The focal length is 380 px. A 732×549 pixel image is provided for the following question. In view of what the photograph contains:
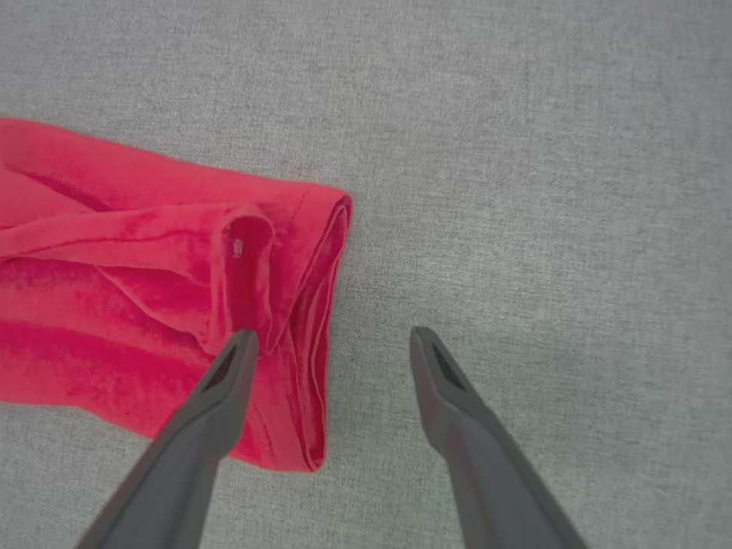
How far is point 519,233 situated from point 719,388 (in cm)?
9.0

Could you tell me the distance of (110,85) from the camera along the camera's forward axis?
6.66 inches

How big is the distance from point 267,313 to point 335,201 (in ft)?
0.16

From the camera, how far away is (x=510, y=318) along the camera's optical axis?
5.98 inches

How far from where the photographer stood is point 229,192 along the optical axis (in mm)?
143

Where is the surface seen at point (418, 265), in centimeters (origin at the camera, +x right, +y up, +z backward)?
(2.1, 0.3, -15.5)

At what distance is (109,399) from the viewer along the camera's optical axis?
0.14 m

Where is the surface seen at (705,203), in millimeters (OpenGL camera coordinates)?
(133, 28, -160)

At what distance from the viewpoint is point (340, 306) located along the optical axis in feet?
0.50

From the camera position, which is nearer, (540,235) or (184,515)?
(184,515)

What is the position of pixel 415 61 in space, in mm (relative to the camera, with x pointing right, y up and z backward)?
(22, 94, -170)

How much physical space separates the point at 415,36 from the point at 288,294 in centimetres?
13.2

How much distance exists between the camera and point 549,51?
0.564 ft

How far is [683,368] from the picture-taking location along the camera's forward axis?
0.488 ft

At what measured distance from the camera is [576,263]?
0.508 ft

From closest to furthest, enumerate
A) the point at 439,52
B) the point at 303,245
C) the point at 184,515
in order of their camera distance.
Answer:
the point at 184,515 < the point at 303,245 < the point at 439,52

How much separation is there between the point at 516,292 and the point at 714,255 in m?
0.08

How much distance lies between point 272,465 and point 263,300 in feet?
0.20

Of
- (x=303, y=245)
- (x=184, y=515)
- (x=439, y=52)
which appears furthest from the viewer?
(x=439, y=52)

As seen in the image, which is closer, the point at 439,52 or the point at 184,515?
the point at 184,515

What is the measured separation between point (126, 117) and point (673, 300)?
0.794 ft

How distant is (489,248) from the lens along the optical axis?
156mm

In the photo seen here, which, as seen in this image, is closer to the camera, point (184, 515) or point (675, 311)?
point (184, 515)
